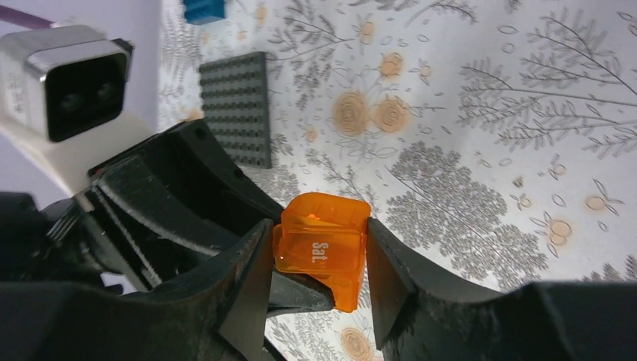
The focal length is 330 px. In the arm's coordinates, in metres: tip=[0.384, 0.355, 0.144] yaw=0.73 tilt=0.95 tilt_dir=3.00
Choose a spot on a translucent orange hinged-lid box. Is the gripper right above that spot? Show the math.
Translucent orange hinged-lid box: pixel (321, 229)
Where the gripper would land: (319, 224)
Gap right in the image ≈ 0.008 m
Gap up in the image ≈ 0.001 m
Image right, in the arm's axes = (cos(yaw), sin(yaw)) = (cos(0.73), sin(0.73)) = (0.745, 0.667)
Image up, in the arm's axes = (-sin(yaw), cos(yaw)) = (-0.667, 0.745)
Move = gap right * image right + gap up * image up = 0.008 * (0.745, 0.667) + 0.001 * (-0.667, 0.745) = (0.005, 0.006) m
Goal = tip + move = (0.384, 0.355) + (0.005, 0.006) = (0.389, 0.361) m
Length of the move = sqrt(0.005^2 + 0.006^2) = 0.008 m
Lined up (within 0.02 m)? 0.008 < 0.02, so yes
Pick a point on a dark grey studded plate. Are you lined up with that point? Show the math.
Dark grey studded plate: pixel (233, 82)
Where the gripper would land: (319, 224)
Gap right in the image ≈ -0.251 m
Gap up in the image ≈ 0.089 m
Image right, in the arm's axes = (cos(yaw), sin(yaw)) = (cos(0.73), sin(0.73)) = (0.745, 0.667)
Image up, in the arm's axes = (-sin(yaw), cos(yaw)) = (-0.667, 0.745)
Move = gap right * image right + gap up * image up = -0.251 * (0.745, 0.667) + 0.089 * (-0.667, 0.745) = (-0.246, -0.101) m
Goal = tip + move = (0.384, 0.355) + (-0.246, -0.101) = (0.138, 0.254) m
Length of the move = sqrt((-0.246)^2 + (-0.101)^2) = 0.266 m
Lined up (within 0.02 m)? 0.266 >= 0.02, so no
